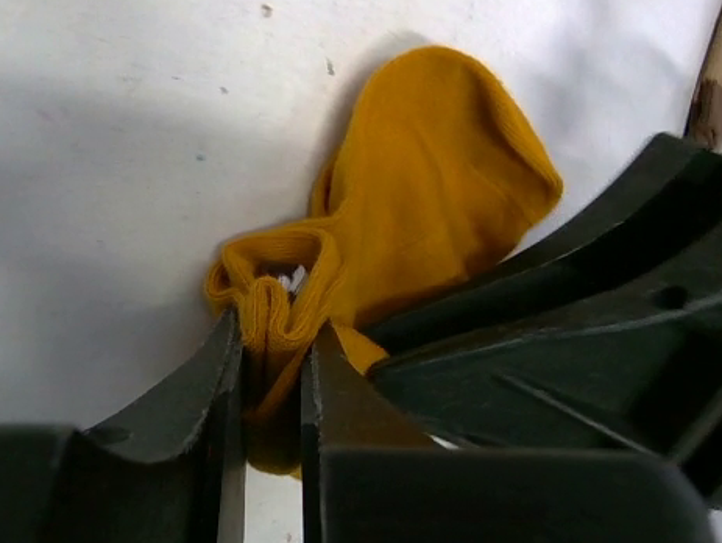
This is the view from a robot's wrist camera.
Between point (546, 300) and point (170, 92), the one that lies farther from the camera is point (546, 300).
Point (172, 114) is at a depth of 14 centimetres.
Between point (420, 434) and point (509, 340), the one closer to the camera is point (420, 434).
The distance between the camera and point (604, 69) comes out to 28 centimetres.
In camera coordinates, point (669, 158) has a depth of 19 centimetres.
A string stretched from point (509, 340) to point (669, 158) would measure 8 centimetres.
The vector from point (604, 69) to point (172, 114) has a length of 22 centimetres.
